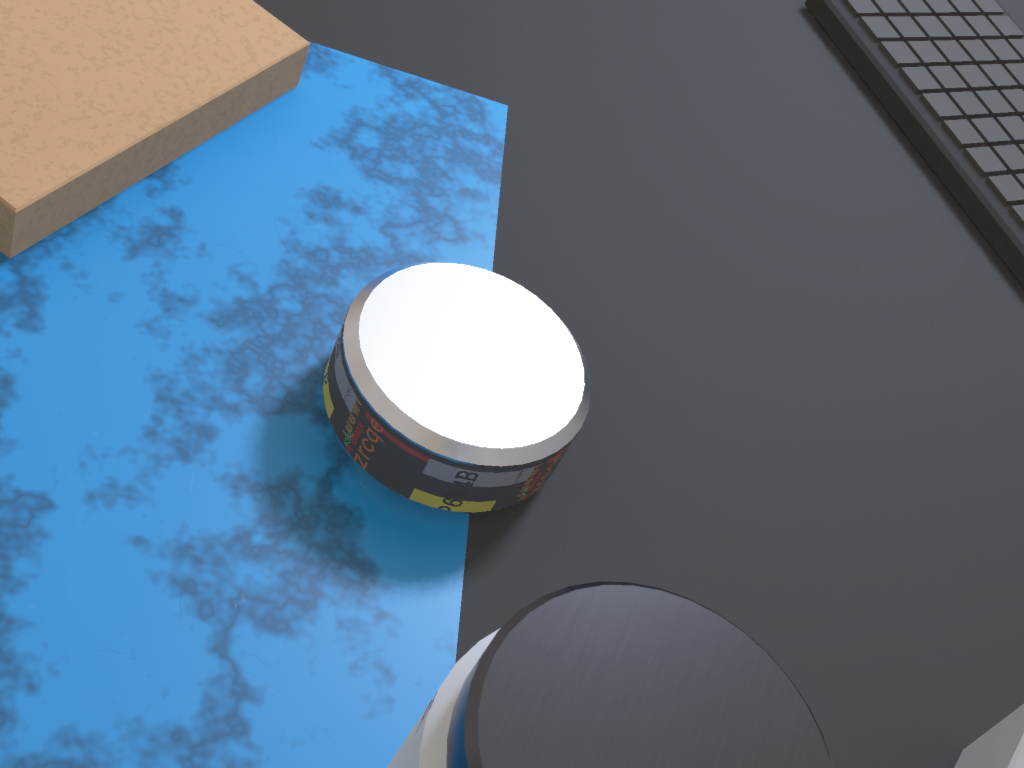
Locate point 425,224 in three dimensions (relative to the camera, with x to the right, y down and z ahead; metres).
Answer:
(-0.033, -0.061, 0.547)

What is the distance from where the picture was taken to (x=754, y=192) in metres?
0.63

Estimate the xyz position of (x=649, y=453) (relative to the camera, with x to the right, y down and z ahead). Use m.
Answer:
(0.049, 0.025, 0.513)

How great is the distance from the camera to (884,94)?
2.329 feet

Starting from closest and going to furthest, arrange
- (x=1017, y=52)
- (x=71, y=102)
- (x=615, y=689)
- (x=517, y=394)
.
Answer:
(x=615, y=689)
(x=517, y=394)
(x=71, y=102)
(x=1017, y=52)

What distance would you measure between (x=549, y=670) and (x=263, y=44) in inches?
13.35

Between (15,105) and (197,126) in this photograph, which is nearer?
(15,105)

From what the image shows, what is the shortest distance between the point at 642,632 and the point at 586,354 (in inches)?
9.85

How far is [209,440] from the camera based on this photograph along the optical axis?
0.45 metres

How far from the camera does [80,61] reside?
1.653 feet

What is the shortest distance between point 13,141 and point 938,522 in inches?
14.07

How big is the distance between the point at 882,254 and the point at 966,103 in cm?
12.6

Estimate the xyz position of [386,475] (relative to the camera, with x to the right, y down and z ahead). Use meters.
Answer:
(-0.040, 0.029, 0.454)

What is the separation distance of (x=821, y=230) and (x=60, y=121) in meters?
0.33

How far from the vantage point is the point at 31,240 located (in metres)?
0.47

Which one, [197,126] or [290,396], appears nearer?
[290,396]

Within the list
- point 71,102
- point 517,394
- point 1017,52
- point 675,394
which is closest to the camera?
point 517,394

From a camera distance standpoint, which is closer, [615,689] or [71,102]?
[615,689]

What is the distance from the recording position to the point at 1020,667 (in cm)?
51.0

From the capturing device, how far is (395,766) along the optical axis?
30.0 cm

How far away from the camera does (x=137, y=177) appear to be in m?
0.51

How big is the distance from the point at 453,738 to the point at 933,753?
0.842 ft

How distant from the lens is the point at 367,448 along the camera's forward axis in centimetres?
45.2
